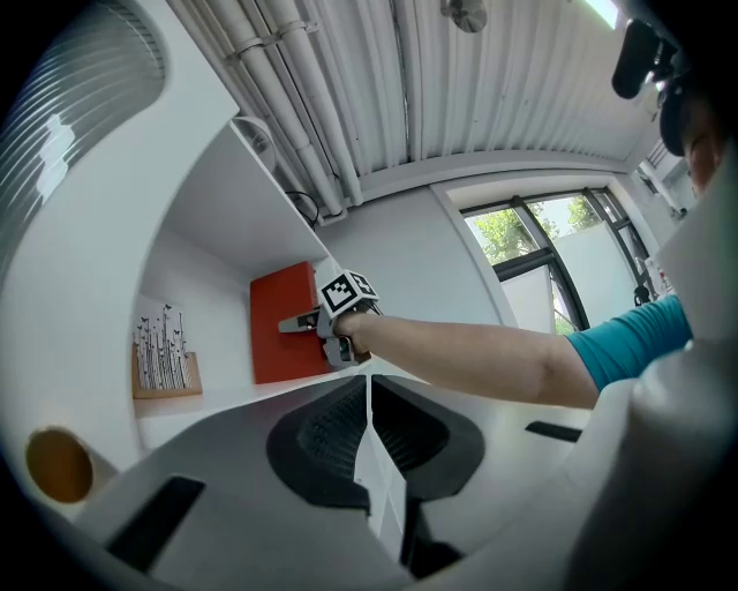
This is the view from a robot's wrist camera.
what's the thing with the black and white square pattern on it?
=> it's a cube with printed markers, attached to a hand-held gripper.
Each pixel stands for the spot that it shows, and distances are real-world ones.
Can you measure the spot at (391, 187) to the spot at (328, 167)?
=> about 508 mm
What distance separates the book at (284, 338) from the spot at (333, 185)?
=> about 1238 mm
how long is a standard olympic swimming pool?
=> 50 meters
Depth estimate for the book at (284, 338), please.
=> about 344 mm
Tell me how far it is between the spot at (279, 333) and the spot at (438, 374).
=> about 320 mm
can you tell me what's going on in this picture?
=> a wide-angle gripper camera view shows someone's arm reaching into a white shelf with a second gripper, next to a flat red object, in a bright room with a corrugated ceiling.
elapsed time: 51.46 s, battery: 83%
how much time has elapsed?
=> 51.46 s
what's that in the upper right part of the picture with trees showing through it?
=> it's a window with dark frames.
